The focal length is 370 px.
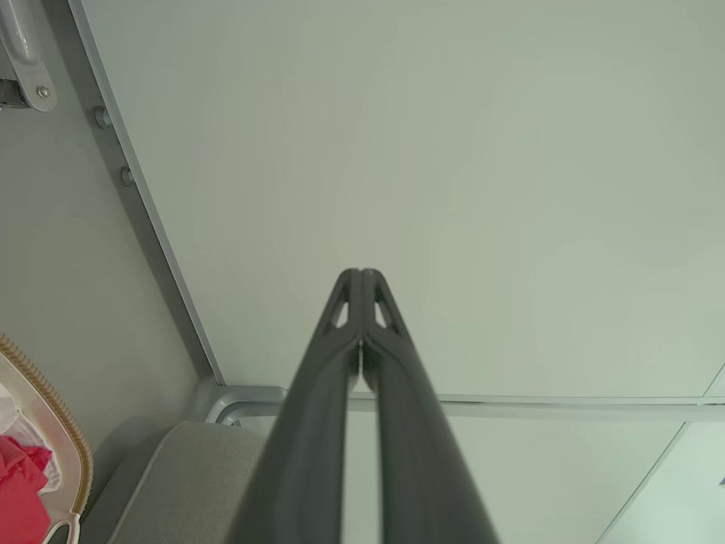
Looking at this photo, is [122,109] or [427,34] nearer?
[427,34]

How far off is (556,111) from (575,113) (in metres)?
0.026

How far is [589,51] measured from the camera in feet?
1.496

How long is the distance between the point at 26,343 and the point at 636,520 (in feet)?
5.211

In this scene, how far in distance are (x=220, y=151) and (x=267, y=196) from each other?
10.5 centimetres

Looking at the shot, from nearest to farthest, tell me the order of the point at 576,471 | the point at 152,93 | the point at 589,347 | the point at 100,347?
the point at 152,93, the point at 100,347, the point at 589,347, the point at 576,471

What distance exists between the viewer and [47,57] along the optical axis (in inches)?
20.02

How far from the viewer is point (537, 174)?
1.832 ft

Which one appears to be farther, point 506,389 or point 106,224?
point 506,389

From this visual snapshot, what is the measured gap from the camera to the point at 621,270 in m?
0.639

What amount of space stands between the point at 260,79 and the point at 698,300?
83.6 centimetres

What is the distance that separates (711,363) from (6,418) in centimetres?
116.7

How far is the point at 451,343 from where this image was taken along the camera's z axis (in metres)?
0.794

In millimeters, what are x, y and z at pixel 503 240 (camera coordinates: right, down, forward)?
(243, -55, 635)

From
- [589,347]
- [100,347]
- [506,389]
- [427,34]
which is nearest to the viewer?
[427,34]

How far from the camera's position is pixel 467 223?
0.625 metres

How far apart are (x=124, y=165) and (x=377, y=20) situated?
542mm

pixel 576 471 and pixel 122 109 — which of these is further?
pixel 576 471

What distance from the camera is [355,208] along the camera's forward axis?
0.632 m

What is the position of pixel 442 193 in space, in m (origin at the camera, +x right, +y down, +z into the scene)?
(0.133, -0.129, 0.600)

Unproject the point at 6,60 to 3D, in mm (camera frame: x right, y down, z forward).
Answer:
(-482, -285, 444)

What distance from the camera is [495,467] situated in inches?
39.89

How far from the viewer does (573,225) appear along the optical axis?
1.966ft
